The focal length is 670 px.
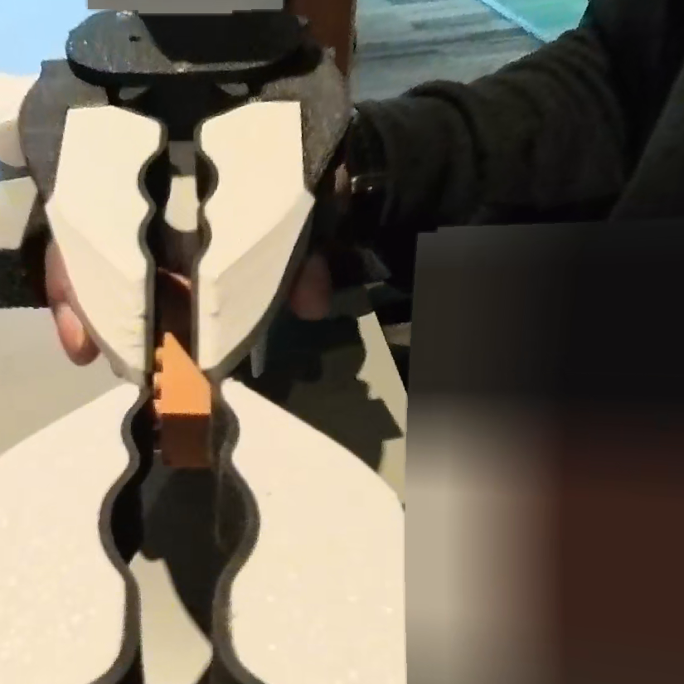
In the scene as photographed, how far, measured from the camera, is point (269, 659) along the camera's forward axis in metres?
0.067

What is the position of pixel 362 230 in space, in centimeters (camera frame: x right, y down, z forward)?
(0.5, -4.8, 32.5)

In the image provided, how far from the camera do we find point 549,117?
361 millimetres

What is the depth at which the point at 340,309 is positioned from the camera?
325 mm

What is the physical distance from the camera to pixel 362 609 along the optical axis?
77 mm

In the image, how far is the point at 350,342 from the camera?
12.02 inches

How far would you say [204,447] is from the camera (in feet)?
0.424

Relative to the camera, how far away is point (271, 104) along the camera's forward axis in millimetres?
194

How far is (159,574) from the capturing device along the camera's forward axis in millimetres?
199

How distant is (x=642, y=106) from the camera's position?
36.4 centimetres
